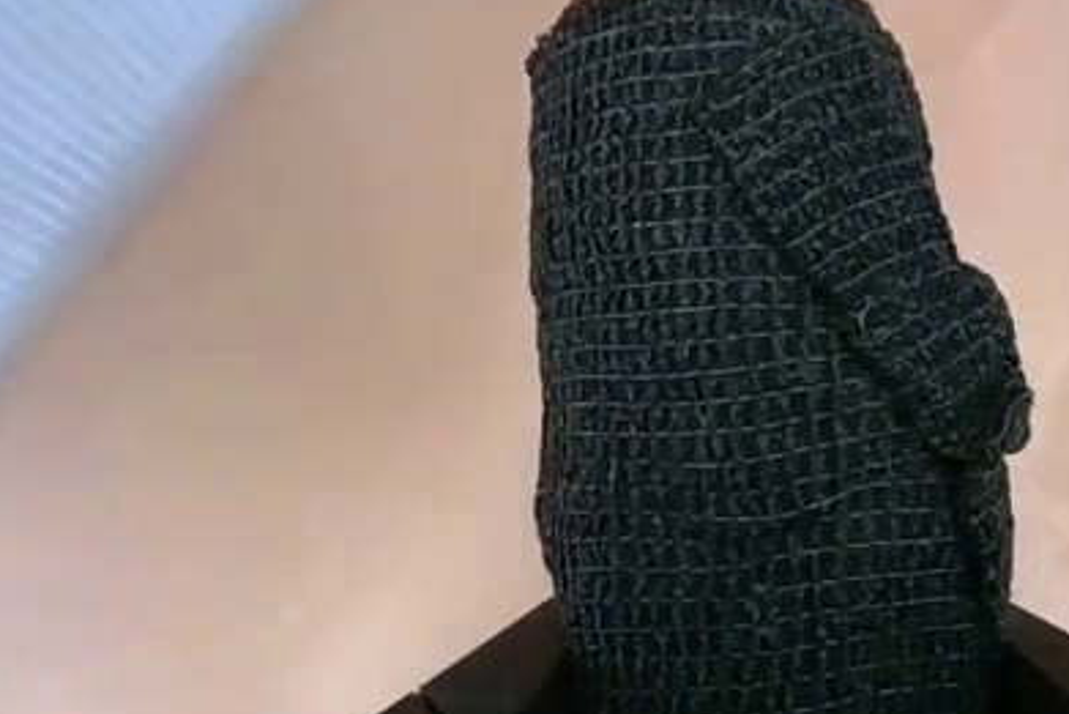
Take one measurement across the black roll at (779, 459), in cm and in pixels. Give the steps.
True span ≈ 4.8 cm
Endpoints: (540, 464), (1010, 455)
Span in the image = sqrt((1010 - 540)^2 + (464 - 455)^2) = 470 px
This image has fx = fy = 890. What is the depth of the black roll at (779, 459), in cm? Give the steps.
Depth = focal length * true span / span in the image = 890 * 4.8 / 470 = 9.1 cm
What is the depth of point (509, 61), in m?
0.165
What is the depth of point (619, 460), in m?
0.087
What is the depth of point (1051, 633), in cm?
8.8
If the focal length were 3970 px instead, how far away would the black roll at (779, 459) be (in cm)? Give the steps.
Depth = focal length * true span / span in the image = 3970 * 4.8 / 470 = 40.5 cm
